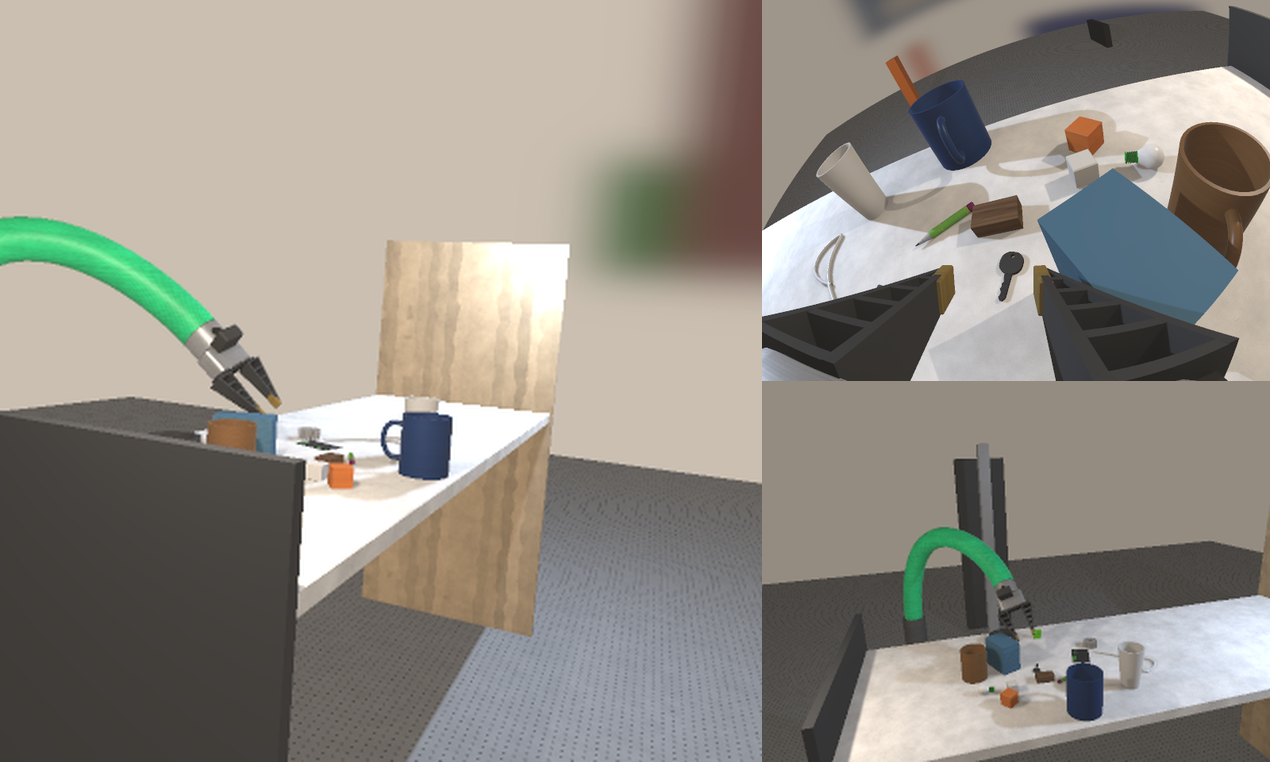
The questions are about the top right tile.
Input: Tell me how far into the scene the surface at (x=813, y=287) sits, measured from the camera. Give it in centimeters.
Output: Roughly 28.4 centimeters.
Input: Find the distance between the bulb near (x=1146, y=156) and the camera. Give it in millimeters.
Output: Approximately 233 millimeters.
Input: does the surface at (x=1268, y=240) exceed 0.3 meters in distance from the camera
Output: Nope.
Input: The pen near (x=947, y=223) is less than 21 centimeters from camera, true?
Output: Nope.
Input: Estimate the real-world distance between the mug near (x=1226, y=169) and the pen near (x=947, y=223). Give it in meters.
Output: approx 0.289 meters
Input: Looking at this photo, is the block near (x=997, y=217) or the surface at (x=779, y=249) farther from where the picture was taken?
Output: The surface at (x=779, y=249) sits farther back.
